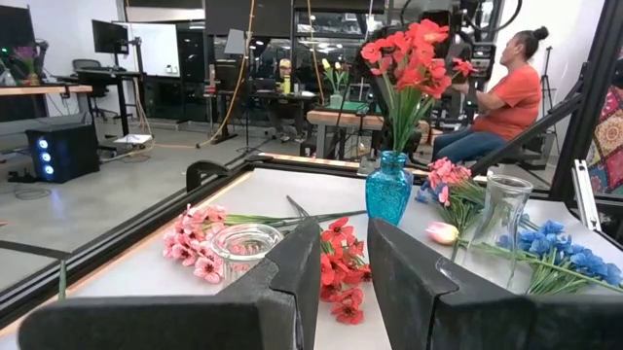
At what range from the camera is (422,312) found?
0.06m

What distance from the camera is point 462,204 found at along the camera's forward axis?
591 mm

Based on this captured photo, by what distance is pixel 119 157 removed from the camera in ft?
11.87

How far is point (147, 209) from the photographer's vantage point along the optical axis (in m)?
2.47

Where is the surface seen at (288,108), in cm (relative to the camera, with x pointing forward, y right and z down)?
(429.1, -35.6, -95.0)

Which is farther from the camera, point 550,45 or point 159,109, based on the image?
point 159,109

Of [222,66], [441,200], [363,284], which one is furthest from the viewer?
[222,66]

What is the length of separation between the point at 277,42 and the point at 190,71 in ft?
4.94

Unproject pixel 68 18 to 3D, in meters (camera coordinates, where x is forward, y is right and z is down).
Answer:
(4.045, -3.191, -2.067)

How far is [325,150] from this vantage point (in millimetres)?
2144

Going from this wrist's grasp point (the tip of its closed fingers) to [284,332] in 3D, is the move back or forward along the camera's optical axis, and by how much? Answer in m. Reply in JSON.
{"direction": "back", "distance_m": 0.060}

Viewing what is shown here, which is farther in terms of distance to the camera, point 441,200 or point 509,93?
point 509,93

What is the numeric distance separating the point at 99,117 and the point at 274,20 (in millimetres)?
2965

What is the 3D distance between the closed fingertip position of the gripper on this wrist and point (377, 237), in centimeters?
1.9

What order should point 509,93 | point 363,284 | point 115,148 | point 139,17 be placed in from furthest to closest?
point 139,17, point 115,148, point 509,93, point 363,284

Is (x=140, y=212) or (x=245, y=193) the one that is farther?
(x=140, y=212)

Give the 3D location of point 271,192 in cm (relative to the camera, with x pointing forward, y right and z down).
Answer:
(65.6, -9.1, 3.1)

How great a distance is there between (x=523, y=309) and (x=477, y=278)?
29 millimetres

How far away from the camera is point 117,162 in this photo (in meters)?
3.49

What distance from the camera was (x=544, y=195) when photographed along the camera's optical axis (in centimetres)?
69.7

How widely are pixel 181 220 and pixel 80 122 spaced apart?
344.6 cm

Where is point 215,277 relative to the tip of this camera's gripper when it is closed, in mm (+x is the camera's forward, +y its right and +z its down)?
(269, -129, 101)

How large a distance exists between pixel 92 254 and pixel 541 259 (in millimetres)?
592

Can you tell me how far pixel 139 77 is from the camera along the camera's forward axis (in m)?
3.85

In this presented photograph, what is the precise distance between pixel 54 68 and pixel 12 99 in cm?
144.0

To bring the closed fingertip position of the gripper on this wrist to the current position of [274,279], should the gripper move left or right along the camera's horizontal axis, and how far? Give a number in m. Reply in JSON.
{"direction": "left", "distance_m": 0.018}

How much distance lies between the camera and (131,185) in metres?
2.91
